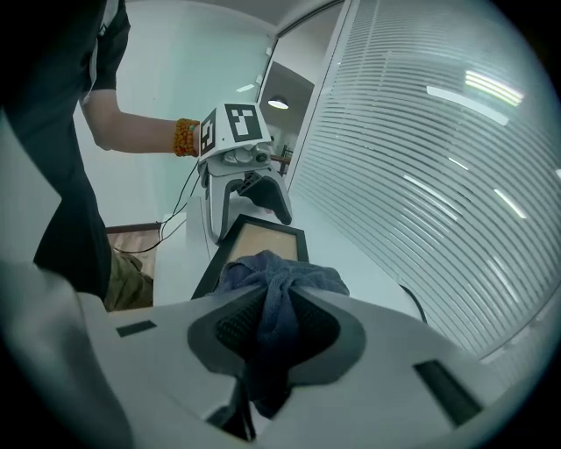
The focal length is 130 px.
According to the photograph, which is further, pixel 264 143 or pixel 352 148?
pixel 352 148

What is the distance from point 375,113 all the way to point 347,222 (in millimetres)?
414

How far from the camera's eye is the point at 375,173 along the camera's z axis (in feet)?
1.207

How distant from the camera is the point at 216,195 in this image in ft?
0.500

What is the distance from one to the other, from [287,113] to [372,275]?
2.869 metres

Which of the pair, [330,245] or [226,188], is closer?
[226,188]

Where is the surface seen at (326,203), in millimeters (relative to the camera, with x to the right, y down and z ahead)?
(194, -78, 541)

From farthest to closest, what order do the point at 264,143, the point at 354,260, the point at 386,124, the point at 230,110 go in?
the point at 386,124, the point at 354,260, the point at 264,143, the point at 230,110

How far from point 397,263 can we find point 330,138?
0.532 metres

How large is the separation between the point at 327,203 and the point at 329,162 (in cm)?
17.2

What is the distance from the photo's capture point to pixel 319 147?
0.541 metres

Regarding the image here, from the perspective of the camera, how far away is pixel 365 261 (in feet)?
0.760

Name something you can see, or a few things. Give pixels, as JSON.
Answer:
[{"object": "cloth", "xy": [281, 275]}]

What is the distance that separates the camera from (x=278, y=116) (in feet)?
6.880

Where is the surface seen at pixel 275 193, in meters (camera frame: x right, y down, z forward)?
(-0.009, -0.052, 0.235)

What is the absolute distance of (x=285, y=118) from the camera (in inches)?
84.37

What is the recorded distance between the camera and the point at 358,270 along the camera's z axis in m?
0.208

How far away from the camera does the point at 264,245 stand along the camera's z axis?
177mm
